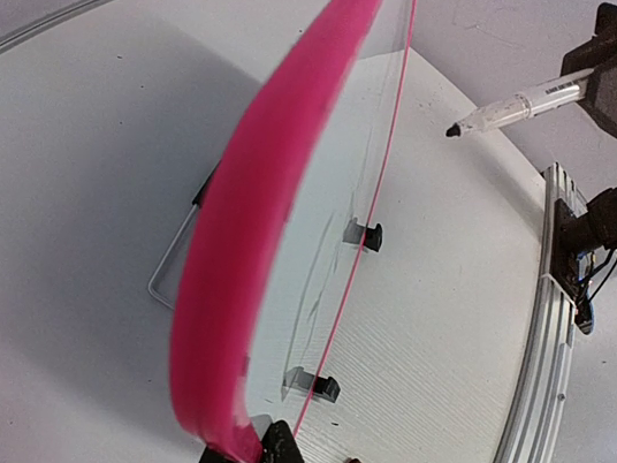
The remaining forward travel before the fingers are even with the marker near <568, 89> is 5.1 cm.
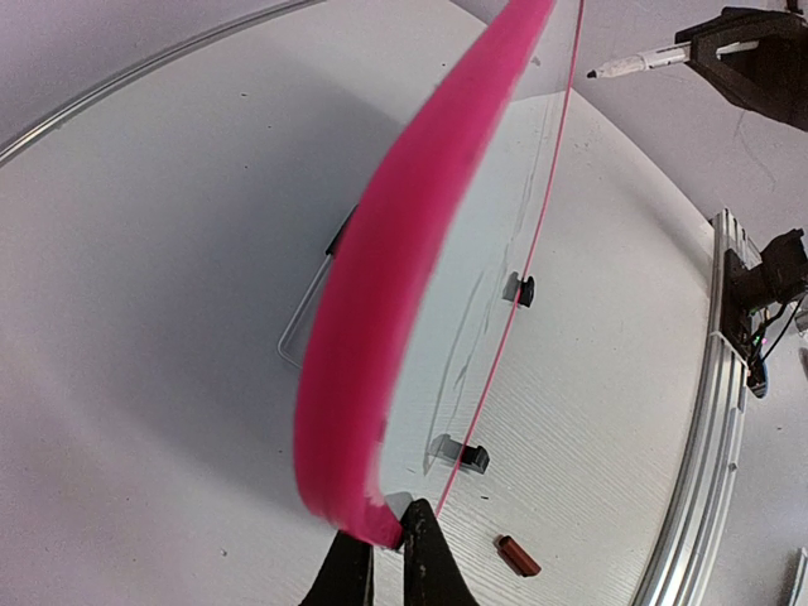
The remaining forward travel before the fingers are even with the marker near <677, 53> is 14.2 cm.
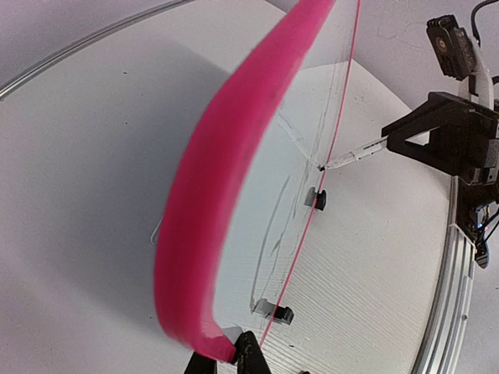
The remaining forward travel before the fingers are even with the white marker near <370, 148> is 16.2 cm.
